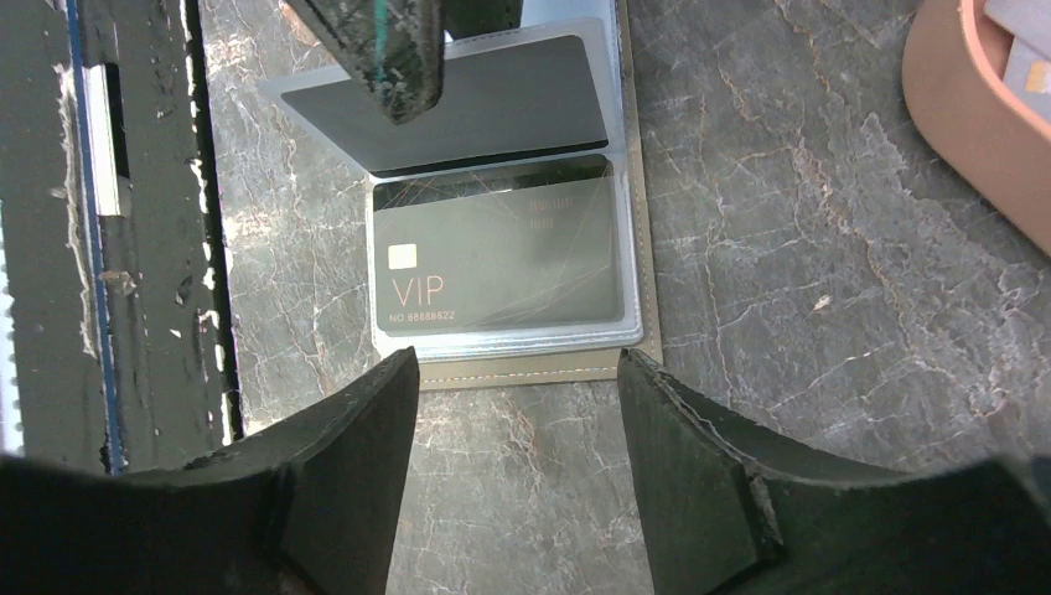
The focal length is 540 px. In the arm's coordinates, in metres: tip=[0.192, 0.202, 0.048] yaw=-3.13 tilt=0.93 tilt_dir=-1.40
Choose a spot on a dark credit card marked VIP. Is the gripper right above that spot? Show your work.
Dark credit card marked VIP: pixel (493, 236)
Going straight down, the gripper lands at: (538, 352)
Error right in the image ≈ -0.015 m
Error up in the image ≈ 0.039 m
Image right, in the arm's axes = (cos(yaw), sin(yaw)) = (cos(-3.13), sin(-3.13)) = (-1.000, -0.012)
Image up, in the arm's axes = (-sin(yaw), cos(yaw)) = (0.012, -1.000)
Move = error right × image right + error up × image up = -0.015 × (-1.000, -0.012) + 0.039 × (0.012, -1.000) = (0.015, -0.039) m
Target = tip + move = (0.192, 0.202) + (0.015, -0.039) = (0.207, 0.163) m
Length of the move = √(0.015² + (-0.039)²) = 0.042 m
Lined up (within 0.02 m)? 0.042 ≥ 0.02, so no
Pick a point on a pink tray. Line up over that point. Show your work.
Pink tray: pixel (979, 127)
Going straight down, the gripper lands at: (538, 352)
Error right in the image ≈ 0.116 m
Error up in the image ≈ 0.058 m
Image right, in the arm's axes = (cos(yaw), sin(yaw)) = (cos(-3.13), sin(-3.13)) = (-1.000, -0.012)
Image up, in the arm's axes = (-sin(yaw), cos(yaw)) = (0.012, -1.000)
Move = error right × image right + error up × image up = 0.116 × (-1.000, -0.012) + 0.058 × (0.012, -1.000) = (-0.115, -0.059) m
Target = tip + move = (0.192, 0.202) + (-0.115, -0.059) = (0.077, 0.143) m
Length of the move = √((-0.115)² + (-0.059)²) = 0.129 m
Lined up before moving (within 0.02 m)? 0.129 ≥ 0.02, so no
